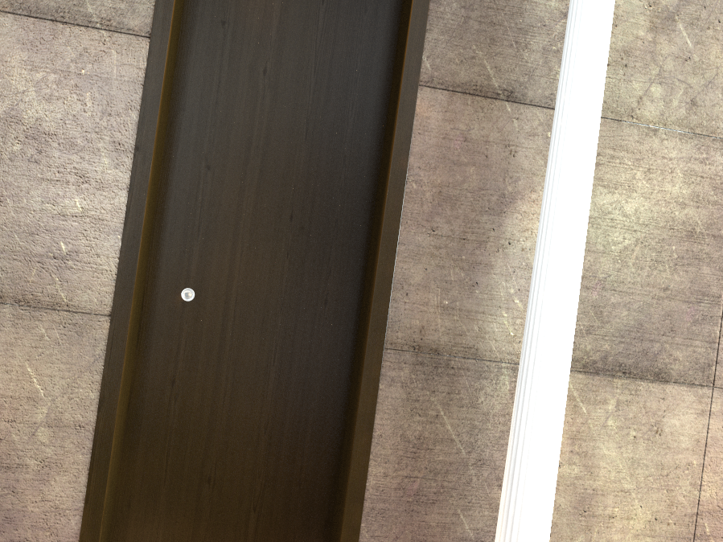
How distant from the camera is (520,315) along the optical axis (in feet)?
9.08

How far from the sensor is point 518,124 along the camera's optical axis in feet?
9.02

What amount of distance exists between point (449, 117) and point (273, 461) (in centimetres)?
152

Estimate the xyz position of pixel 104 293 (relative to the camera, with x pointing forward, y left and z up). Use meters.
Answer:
(2.53, 0.91, -0.08)

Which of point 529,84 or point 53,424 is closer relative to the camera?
point 53,424

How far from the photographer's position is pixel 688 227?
287cm

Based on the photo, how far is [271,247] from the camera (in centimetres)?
285

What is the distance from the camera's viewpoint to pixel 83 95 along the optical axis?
250 centimetres

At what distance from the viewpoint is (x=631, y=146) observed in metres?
2.82

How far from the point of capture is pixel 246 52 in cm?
282

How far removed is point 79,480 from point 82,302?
628mm

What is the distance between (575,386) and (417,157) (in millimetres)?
1090

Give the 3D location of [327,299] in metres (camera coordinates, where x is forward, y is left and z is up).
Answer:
(2.89, 0.14, -0.12)

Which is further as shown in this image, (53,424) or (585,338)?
(585,338)

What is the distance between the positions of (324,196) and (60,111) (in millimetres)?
1018

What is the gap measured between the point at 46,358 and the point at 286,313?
0.89m

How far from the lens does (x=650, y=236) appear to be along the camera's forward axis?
9.33 ft

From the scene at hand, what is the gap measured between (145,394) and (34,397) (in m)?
0.42

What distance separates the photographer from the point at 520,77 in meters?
2.75

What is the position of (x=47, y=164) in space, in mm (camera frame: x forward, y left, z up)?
(2492, 1102, 373)

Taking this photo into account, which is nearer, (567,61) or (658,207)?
(567,61)
